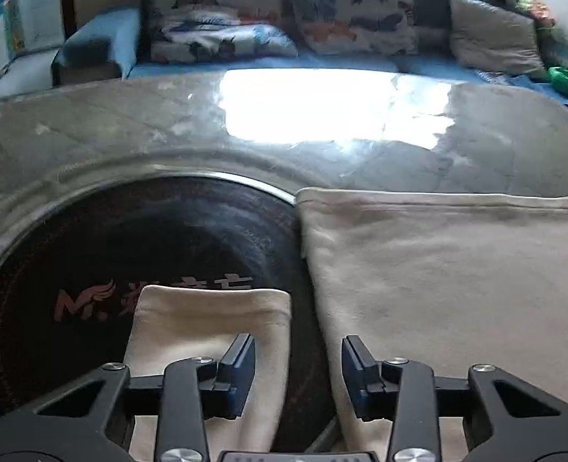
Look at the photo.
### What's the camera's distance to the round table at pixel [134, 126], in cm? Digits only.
36.0

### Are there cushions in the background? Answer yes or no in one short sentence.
Yes, there are cushions in the background.

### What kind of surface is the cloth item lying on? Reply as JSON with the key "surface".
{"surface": "table"}

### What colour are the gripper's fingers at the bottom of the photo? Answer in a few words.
Black or dark grey

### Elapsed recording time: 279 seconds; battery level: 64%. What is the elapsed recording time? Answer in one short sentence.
The elapsed recording time is 279 seconds.

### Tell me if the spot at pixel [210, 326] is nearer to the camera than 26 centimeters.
Yes.

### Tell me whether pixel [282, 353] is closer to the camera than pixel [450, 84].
Yes.

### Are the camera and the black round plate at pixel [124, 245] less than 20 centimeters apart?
No.

